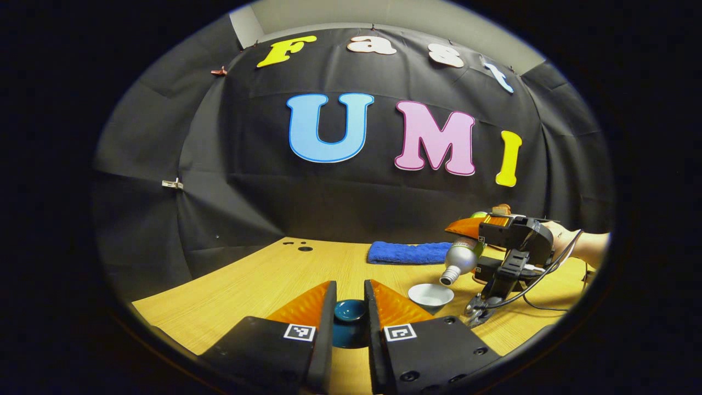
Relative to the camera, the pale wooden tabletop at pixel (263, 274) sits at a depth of 35.4 centimetres.
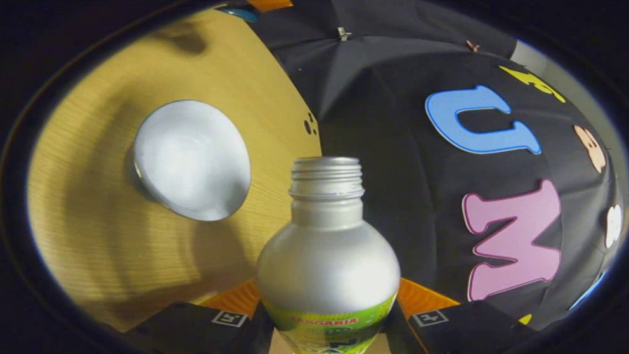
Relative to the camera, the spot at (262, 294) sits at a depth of 7.7 centimetres.
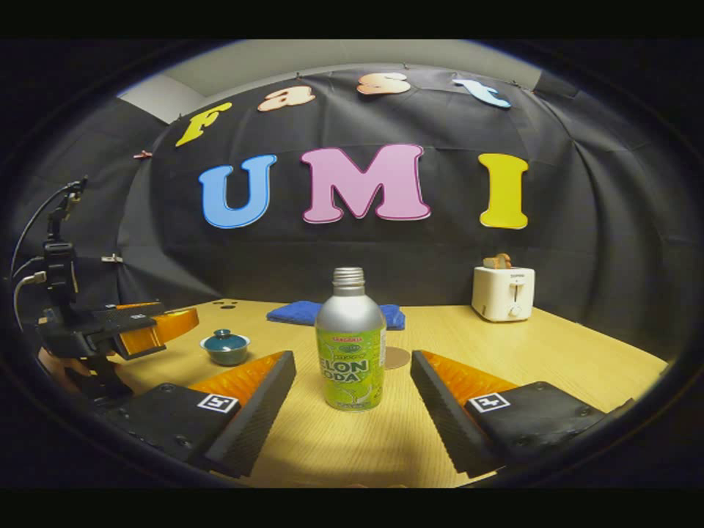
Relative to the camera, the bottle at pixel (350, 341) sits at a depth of 18.3 centimetres.
